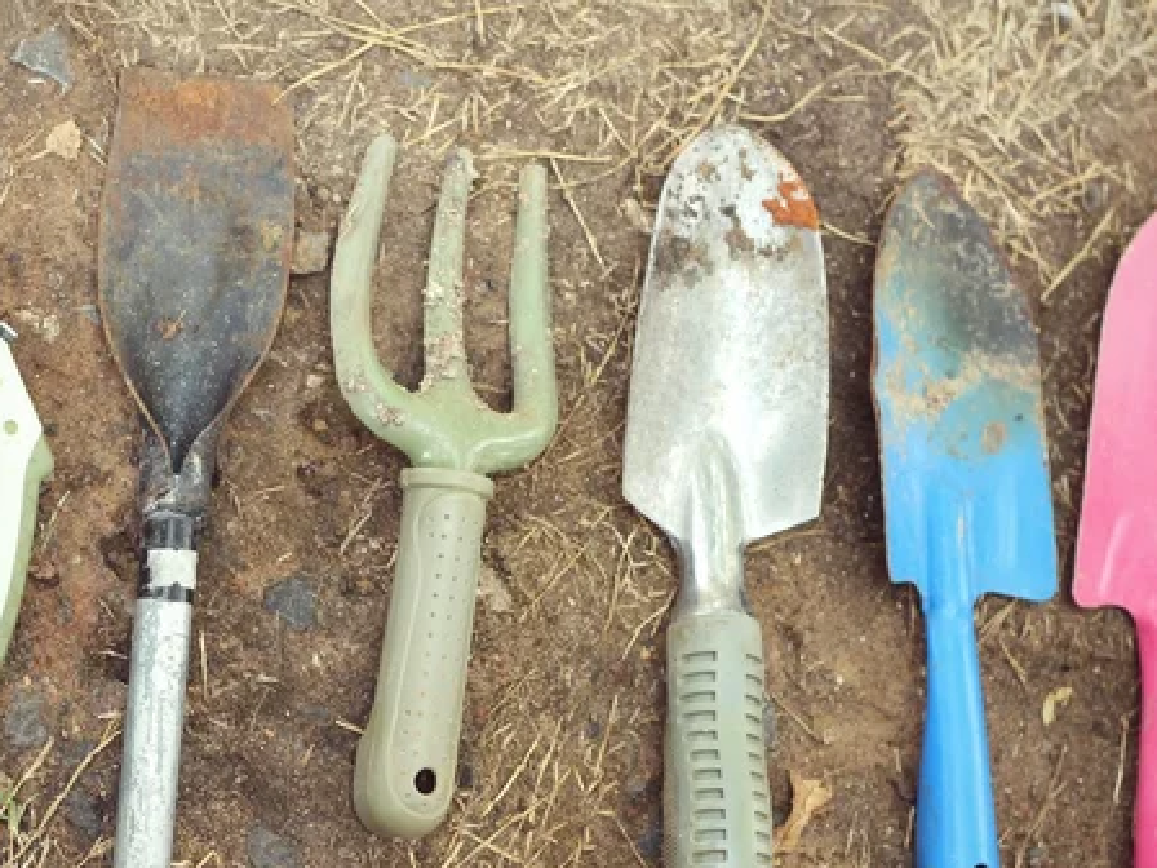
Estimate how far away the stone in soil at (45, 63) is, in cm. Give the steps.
Edge pixels: (16, 46), (73, 79)
Actual size ≈ 2.2 cm
Size in the image = √((73 − 16)² + (79 − 46)²) = 66 px
Focal length ≈ 1690 px
Distance from the camera = focal length × actual size / size in the image = 1690 × 2.2 / 66 = 56.3 cm
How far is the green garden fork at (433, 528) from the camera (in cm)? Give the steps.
Edge pixels: (384, 133), (415, 838)
Actual size ≈ 21.8 cm
Size in the image = √((415 − 384)² + (838 − 133)²) = 706 px
Distance from the camera = focal length × actual size / size in the image = 1690 × 21.8 / 706 = 52.2 cm
